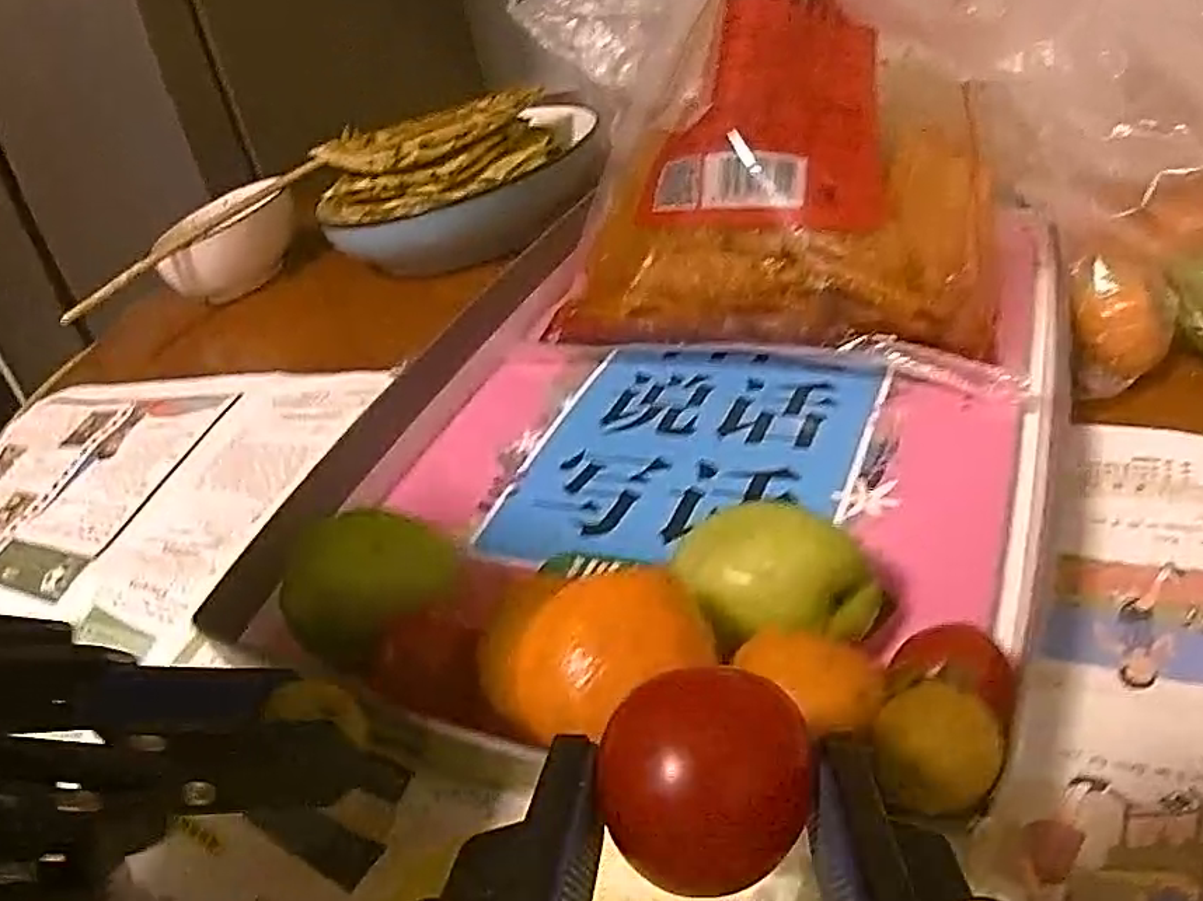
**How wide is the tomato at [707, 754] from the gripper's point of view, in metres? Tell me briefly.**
The tomato at [707, 754] is approximately 0.028 m in width.

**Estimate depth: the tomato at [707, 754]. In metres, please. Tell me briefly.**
The tomato at [707, 754] sits 0.105 m from the camera.

